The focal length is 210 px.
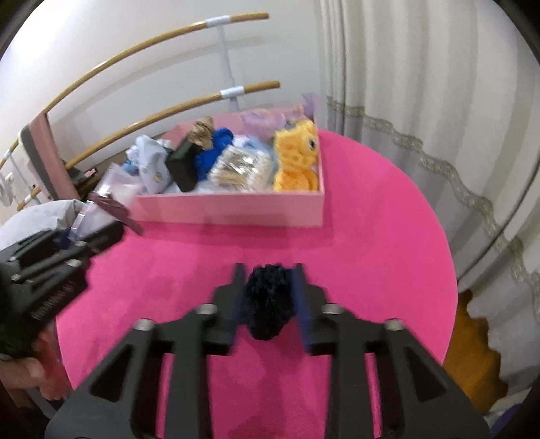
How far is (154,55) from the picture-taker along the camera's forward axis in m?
0.81

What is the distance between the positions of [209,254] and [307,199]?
10.0 cm

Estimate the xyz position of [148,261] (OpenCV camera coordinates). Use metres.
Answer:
(-0.123, 0.045, 0.185)

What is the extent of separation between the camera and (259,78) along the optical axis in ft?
3.80

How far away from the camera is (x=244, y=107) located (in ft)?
4.22

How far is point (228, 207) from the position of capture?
0.18 m

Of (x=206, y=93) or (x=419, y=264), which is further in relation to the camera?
(x=206, y=93)

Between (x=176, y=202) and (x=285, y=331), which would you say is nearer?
(x=285, y=331)

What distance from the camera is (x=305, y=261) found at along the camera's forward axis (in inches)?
6.61

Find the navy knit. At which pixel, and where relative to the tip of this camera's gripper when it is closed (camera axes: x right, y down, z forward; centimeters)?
(268, 304), offset (-0.1, 1.1, -2.2)

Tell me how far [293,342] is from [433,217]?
0.19m

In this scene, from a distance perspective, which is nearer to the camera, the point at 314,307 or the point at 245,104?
the point at 314,307

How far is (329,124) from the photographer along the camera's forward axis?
1301mm

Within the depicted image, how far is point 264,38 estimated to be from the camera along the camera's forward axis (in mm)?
954

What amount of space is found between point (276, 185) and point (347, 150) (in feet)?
0.47

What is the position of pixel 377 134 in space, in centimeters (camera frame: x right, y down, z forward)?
(57.5, -43.5, 92.9)

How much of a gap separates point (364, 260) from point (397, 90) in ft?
2.99

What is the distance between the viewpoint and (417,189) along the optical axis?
20.7 centimetres
